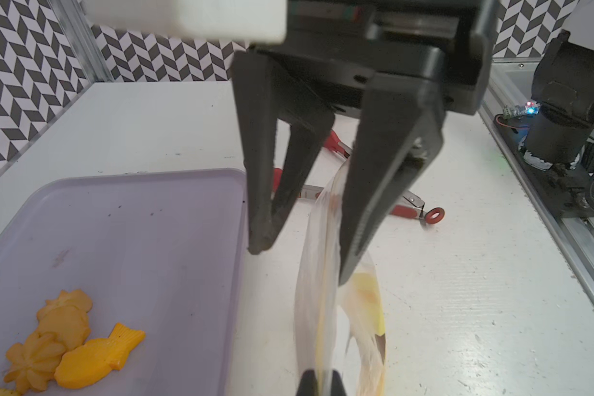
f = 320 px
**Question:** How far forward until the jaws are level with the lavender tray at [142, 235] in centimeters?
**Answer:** 23.6 centimetres

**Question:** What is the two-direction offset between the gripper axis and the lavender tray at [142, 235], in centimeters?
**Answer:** Left: 17.4 centimetres and down: 11.9 centimetres

